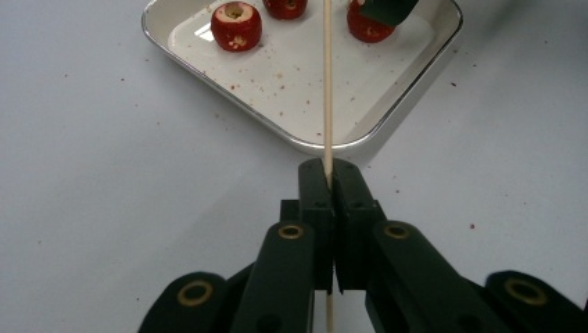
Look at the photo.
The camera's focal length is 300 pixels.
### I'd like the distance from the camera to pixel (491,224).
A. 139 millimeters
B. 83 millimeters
A. 139 millimeters

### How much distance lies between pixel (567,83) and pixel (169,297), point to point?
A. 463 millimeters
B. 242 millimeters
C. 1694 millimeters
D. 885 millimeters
B. 242 millimeters

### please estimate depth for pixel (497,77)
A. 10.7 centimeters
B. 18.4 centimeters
B. 18.4 centimeters

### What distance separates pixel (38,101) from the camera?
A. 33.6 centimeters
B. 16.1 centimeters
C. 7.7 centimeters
B. 16.1 centimeters

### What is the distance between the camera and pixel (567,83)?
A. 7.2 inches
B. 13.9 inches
A. 7.2 inches

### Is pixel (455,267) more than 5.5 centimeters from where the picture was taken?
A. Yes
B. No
A. Yes

